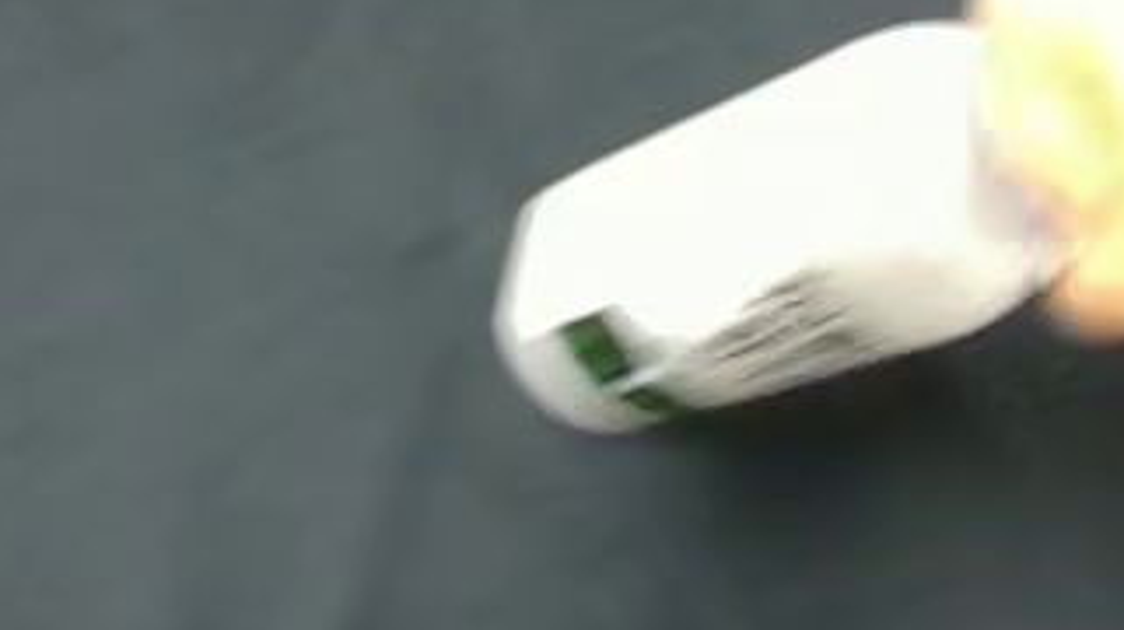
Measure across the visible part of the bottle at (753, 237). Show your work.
True span ≈ 5.0 cm
Edge pixels: (705, 113), (810, 384)
Span in pixels = sqrt((810 - 705)^2 + (384 - 113)^2) = 291 px
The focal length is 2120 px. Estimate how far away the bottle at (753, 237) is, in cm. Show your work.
Distance = focal length * true span / span in pixels = 2120 * 5.0 / 291 = 36.4 cm
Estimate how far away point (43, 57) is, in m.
0.405
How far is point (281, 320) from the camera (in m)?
0.421
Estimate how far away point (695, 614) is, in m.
0.467
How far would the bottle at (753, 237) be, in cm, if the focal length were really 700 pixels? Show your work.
Distance = focal length * true span / span in pixels = 700 * 5.0 / 291 = 12.0 cm
